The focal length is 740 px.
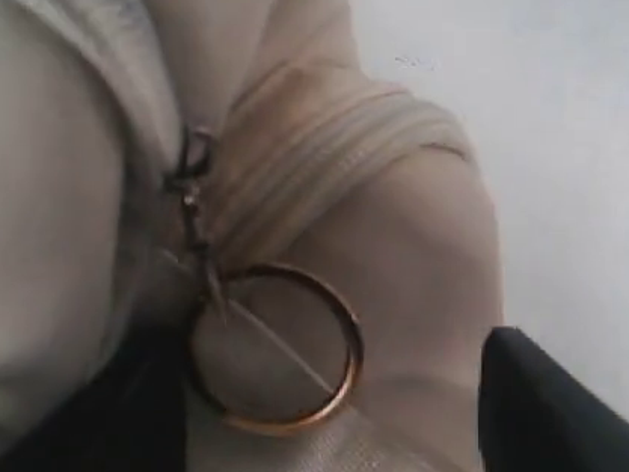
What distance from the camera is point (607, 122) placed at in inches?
10.99

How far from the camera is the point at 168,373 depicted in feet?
0.356

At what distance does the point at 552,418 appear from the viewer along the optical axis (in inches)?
3.53

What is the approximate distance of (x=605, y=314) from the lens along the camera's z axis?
0.244m

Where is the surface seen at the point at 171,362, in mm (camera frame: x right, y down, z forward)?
(-21, 18, 111)

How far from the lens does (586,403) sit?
0.094 m

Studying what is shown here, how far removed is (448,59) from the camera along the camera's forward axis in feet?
0.905

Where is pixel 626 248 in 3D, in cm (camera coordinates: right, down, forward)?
(10.7, 0.4, 25.6)

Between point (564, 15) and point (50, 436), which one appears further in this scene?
point (564, 15)

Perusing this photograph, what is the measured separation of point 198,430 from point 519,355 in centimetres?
5.5

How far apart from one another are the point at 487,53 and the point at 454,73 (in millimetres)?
19

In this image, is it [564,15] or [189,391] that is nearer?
[189,391]

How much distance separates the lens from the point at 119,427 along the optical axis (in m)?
0.090

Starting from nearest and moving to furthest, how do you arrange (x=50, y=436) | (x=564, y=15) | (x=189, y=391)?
(x=50, y=436), (x=189, y=391), (x=564, y=15)

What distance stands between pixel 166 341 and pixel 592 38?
248mm

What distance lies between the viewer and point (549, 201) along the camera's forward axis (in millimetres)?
258

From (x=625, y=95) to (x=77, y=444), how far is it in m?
0.262

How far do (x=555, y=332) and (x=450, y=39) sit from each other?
11.6cm

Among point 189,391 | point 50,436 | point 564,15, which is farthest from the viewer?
point 564,15

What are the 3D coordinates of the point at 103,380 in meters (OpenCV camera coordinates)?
(-0.027, 0.019, 0.098)

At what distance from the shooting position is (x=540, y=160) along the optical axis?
265 mm

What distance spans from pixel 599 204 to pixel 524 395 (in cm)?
18.3
